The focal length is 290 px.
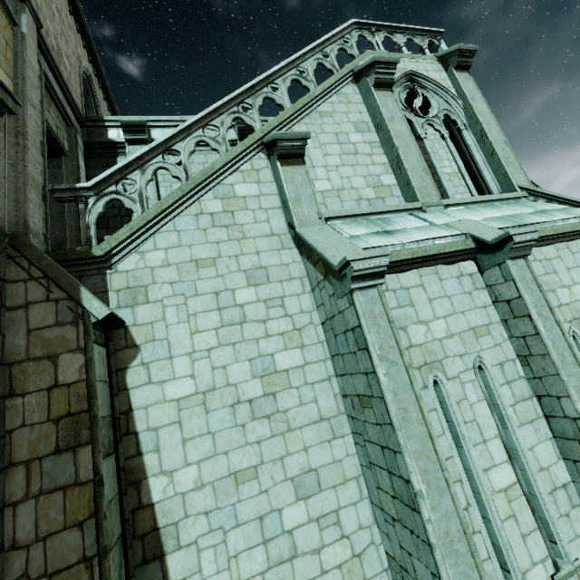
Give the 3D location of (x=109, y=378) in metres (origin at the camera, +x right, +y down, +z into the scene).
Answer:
(-2.78, 1.36, 4.46)

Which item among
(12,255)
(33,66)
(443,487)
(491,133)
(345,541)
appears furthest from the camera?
(491,133)

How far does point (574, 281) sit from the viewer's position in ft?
20.2

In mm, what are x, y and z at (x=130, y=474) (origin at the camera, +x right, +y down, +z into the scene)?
(-2320, 2675, 4207)

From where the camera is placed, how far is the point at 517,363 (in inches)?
203

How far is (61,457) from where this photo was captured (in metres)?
3.54

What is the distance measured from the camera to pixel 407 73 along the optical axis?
8570 mm

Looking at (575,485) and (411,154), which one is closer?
(575,485)

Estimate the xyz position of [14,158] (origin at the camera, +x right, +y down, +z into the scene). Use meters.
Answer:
(-4.35, -2.08, 4.57)

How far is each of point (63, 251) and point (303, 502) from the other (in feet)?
18.4

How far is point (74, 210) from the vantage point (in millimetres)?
6977

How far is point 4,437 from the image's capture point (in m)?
3.48

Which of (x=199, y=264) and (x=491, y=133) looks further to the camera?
(x=491, y=133)

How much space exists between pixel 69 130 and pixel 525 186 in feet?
39.6

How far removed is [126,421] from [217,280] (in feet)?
8.73

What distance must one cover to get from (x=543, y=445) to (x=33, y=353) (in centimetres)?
778

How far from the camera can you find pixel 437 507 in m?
3.54

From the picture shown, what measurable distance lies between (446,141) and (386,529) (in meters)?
9.32

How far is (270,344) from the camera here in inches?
207

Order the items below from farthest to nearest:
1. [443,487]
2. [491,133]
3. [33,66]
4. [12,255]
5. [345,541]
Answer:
1. [491,133]
2. [33,66]
3. [345,541]
4. [12,255]
5. [443,487]

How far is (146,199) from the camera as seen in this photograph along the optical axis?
5535 millimetres

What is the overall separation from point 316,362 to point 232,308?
1848 millimetres
